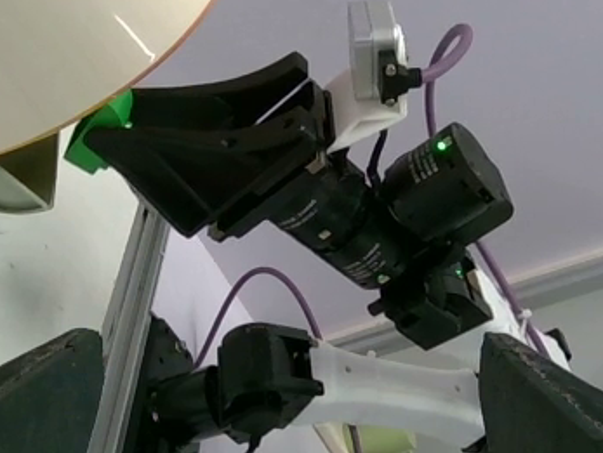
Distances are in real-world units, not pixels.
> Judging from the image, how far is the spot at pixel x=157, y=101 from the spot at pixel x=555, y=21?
48.1cm
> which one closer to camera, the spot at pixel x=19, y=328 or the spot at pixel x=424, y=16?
The spot at pixel x=19, y=328
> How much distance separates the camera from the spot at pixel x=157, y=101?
40.2cm
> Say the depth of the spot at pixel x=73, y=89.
32.6cm
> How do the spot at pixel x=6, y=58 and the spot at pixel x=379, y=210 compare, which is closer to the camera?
The spot at pixel x=6, y=58
